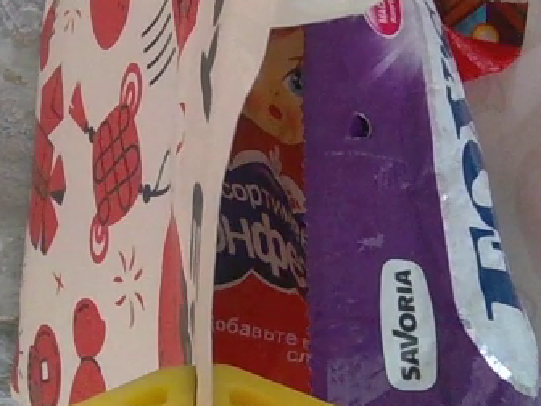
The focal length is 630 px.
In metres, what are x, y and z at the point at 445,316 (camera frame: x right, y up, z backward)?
(0.036, -0.023, -0.138)

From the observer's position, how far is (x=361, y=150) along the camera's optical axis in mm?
142

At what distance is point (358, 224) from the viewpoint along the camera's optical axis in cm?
13.7

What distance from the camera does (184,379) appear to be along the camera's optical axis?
0.084 meters

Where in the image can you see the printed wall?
(129, 95)

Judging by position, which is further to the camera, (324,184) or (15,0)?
(15,0)

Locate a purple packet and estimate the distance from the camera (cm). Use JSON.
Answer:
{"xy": [403, 192], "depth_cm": 14.2}

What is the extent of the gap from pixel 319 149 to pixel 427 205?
0.087ft

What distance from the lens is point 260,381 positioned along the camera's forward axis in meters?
0.084

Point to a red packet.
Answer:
[260, 240]

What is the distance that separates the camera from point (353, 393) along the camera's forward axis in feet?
0.419

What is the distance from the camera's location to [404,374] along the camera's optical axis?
0.132 metres

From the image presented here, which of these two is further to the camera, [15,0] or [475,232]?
[15,0]

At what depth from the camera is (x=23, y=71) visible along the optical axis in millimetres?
293

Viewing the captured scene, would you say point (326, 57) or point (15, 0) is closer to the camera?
point (326, 57)

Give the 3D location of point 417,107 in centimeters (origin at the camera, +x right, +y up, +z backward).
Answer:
(3.3, 2.2, -14.9)

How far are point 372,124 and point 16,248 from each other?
0.220 metres

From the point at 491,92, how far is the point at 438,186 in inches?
3.73

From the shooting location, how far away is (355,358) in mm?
130
